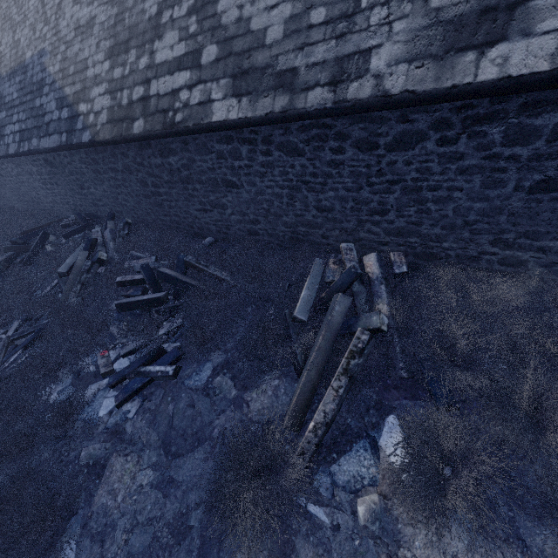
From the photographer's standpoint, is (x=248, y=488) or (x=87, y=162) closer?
(x=248, y=488)

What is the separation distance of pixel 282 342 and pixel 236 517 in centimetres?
222

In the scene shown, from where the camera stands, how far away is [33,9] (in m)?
7.96

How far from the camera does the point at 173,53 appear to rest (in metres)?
4.85

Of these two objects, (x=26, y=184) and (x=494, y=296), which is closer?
(x=494, y=296)

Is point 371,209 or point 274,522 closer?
point 274,522

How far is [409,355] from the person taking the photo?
3.58 m

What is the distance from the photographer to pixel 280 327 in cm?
446

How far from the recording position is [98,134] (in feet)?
20.0

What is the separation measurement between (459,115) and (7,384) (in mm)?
8352

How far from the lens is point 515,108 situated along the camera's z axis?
9.03 feet

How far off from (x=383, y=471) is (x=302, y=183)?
403 centimetres

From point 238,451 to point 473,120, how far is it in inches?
184

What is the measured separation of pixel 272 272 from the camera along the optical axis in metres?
5.28

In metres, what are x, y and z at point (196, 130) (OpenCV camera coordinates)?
(-1.37, -2.47, 4.63)

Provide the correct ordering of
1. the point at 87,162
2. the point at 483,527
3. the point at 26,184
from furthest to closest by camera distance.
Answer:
the point at 26,184
the point at 87,162
the point at 483,527

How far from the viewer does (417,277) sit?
461 cm

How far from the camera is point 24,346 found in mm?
6234

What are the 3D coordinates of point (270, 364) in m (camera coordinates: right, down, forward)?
(-0.13, 1.31, 4.31)

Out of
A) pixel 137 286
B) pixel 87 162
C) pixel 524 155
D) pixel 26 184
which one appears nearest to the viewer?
pixel 524 155

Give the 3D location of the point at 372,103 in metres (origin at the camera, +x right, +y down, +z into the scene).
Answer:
(1.05, -1.97, 3.13)

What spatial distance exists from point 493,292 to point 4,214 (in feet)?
65.1

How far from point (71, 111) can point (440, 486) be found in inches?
392
